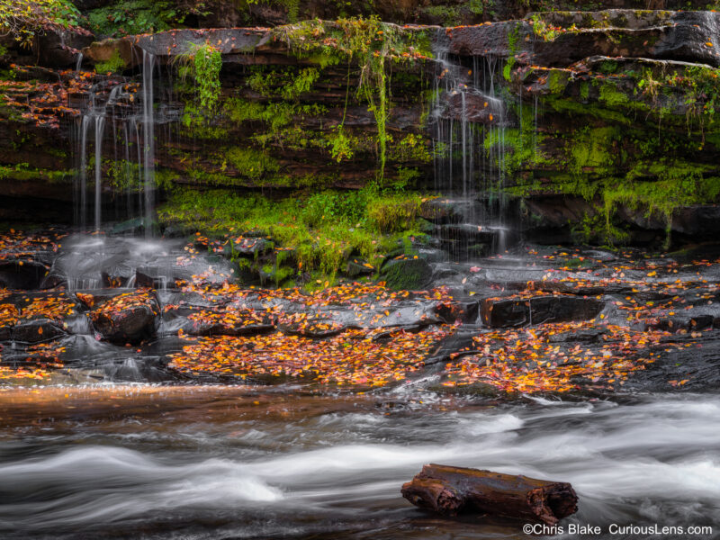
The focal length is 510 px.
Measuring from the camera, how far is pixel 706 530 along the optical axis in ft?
9.75

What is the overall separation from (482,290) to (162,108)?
332 inches

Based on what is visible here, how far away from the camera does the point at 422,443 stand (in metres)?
4.66

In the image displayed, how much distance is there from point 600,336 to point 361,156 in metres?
6.97

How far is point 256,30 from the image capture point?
1117 centimetres

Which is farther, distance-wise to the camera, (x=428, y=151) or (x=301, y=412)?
(x=428, y=151)

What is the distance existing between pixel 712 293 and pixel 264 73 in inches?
387

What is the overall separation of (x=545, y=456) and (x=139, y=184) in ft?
38.3

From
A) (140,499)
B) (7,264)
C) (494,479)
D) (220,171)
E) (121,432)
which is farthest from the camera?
(220,171)

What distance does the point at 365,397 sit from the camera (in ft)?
20.3

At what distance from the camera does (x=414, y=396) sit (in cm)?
621

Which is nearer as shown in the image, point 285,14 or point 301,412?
point 301,412

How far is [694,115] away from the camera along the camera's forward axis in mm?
9875

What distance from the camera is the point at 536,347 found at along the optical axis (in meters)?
7.61

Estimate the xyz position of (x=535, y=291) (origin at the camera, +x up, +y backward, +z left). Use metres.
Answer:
(-0.38, -9.21, -3.14)

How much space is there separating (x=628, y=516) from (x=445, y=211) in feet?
28.8

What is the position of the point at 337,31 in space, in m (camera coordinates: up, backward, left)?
(5.21, -11.18, 0.48)

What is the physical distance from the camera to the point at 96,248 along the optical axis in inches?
449

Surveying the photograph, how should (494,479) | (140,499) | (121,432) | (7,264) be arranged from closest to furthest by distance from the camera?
(494,479) → (140,499) → (121,432) → (7,264)

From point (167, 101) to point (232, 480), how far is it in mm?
10474

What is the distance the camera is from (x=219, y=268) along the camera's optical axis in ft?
35.5

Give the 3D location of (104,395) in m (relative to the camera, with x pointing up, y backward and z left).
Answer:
(-1.63, -6.66, 3.31)

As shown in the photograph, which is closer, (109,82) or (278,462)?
(278,462)
